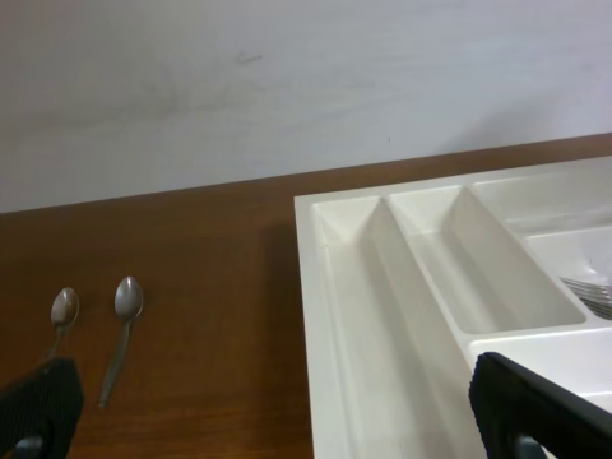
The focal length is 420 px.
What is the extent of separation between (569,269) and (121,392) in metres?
0.387

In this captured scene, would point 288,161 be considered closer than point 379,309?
No

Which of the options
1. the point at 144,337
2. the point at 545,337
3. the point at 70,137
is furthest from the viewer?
the point at 70,137

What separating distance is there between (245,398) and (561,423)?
257 millimetres

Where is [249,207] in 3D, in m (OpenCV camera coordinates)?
(-0.077, -0.030, 0.553)

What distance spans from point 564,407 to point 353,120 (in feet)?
1.840

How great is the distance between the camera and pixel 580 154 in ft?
1.893

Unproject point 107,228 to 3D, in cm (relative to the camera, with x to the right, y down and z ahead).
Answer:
(-27.1, -0.1, 54.7)

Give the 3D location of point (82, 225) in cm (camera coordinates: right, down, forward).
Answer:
(-31.7, -0.6, 56.4)

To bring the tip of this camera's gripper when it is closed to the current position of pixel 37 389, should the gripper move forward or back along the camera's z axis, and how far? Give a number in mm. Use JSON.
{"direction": "back", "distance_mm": 19}

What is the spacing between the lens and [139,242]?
50.3cm

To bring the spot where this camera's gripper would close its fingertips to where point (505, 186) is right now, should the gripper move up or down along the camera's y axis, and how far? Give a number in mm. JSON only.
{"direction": "up", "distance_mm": 77}

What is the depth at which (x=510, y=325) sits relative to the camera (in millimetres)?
332

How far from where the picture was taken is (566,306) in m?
0.277

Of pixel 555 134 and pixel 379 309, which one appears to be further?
pixel 555 134

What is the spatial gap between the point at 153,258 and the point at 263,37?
1.035 feet

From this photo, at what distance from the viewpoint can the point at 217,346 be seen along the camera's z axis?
13.41 inches

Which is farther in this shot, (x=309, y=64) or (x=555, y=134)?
(x=555, y=134)

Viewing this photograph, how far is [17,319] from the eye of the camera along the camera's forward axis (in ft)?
1.304

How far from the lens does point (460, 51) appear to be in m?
0.563

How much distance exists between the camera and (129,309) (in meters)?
0.390

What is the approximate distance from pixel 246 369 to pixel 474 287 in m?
0.212

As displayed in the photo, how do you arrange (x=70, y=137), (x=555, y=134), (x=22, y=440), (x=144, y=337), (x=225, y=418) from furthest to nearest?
(x=555, y=134)
(x=70, y=137)
(x=144, y=337)
(x=225, y=418)
(x=22, y=440)

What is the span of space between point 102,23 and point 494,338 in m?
0.565

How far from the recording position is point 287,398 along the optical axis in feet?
0.956

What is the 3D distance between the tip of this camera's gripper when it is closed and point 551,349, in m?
0.223

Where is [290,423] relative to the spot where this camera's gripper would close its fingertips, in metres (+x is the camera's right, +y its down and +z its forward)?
(-0.004, 0.095, 0.179)
